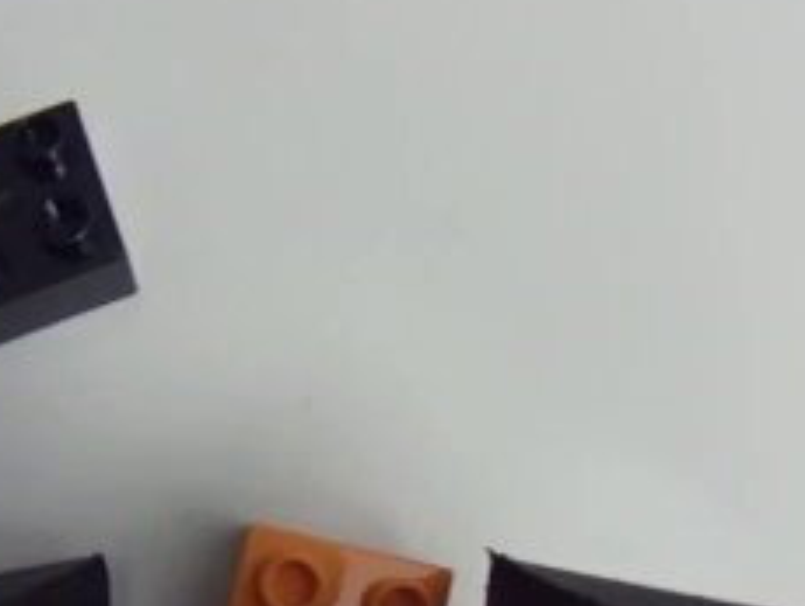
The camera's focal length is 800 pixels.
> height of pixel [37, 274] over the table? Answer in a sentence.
Its height is 0.018 m.
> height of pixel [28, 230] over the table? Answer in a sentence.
It's 0.019 m up.
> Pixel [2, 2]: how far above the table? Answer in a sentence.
It's 0.000 m up.
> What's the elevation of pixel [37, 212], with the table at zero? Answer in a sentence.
It's 0.021 m up.
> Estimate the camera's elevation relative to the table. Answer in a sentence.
The camera is at 0.135 m.
